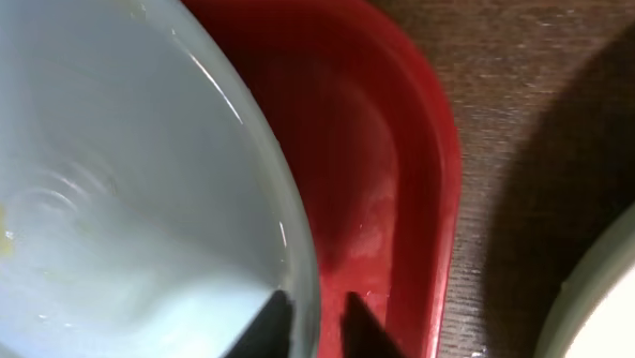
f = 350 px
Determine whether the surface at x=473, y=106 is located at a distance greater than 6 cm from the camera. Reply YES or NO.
YES.
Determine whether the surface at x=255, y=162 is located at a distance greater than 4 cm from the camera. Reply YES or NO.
YES.
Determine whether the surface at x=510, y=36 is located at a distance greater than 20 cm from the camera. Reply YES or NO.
NO.
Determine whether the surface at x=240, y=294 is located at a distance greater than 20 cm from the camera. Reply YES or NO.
NO.
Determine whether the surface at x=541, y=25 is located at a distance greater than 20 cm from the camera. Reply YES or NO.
NO.
